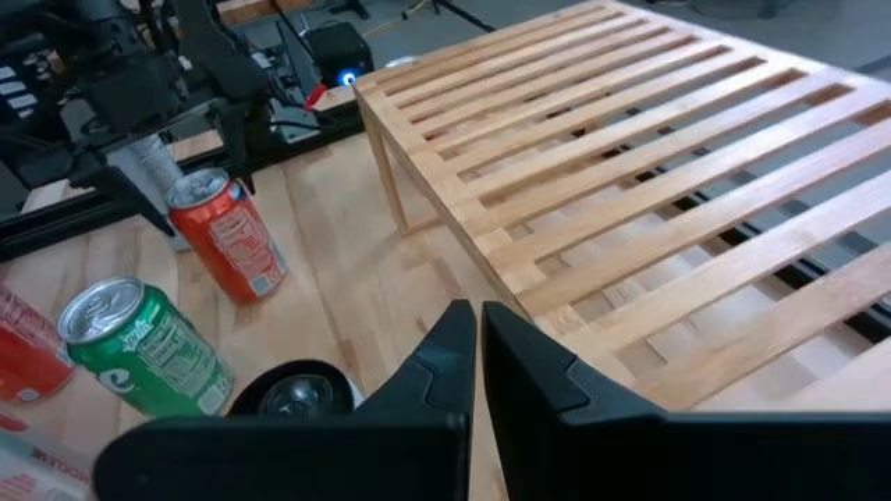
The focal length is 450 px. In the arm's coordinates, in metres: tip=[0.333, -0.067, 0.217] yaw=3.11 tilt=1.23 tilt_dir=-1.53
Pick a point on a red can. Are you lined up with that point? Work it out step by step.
Red can: pixel (215, 217)
Spot straight below the gripper: (509, 437)
Error right in the image: about -0.227 m
Error up in the image: about 0.232 m
Image right, in the arm's axes = (cos(yaw), sin(yaw)) = (cos(3.11), sin(3.11)) = (-1.000, 0.032)
Image up, in the arm's axes = (-sin(yaw), cos(yaw)) = (-0.032, -1.000)
Move = error right * image right + error up * image up = -0.227 * (-1.000, 0.032) + 0.232 * (-0.032, -1.000) = (0.220, -0.239) m
Goal = tip + move = (0.333, -0.067) + (0.220, -0.239) = (0.553, -0.306) m
Length of the move = sqrt(0.220^2 + (-0.239)^2) = 0.325 m
Lined up (within 0.02 m)? 0.325 >= 0.02, so no
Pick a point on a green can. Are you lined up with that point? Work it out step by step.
Green can: pixel (137, 345)
Spot straight below the gripper: (509, 437)
Error right in the image: about -0.231 m
Error up in the image: about 0.105 m
Image right, in the arm's axes = (cos(yaw), sin(yaw)) = (cos(3.11), sin(3.11)) = (-1.000, 0.032)
Image up, in the arm's axes = (-sin(yaw), cos(yaw)) = (-0.032, -1.000)
Move = error right * image right + error up * image up = -0.231 * (-1.000, 0.032) + 0.105 * (-0.032, -1.000) = (0.228, -0.112) m
Goal = tip + move = (0.333, -0.067) + (0.228, -0.112) = (0.561, -0.179) m
Length of the move = sqrt(0.228^2 + (-0.112)^2) = 0.254 m
Lined up (within 0.02 m)? 0.254 >= 0.02, so no
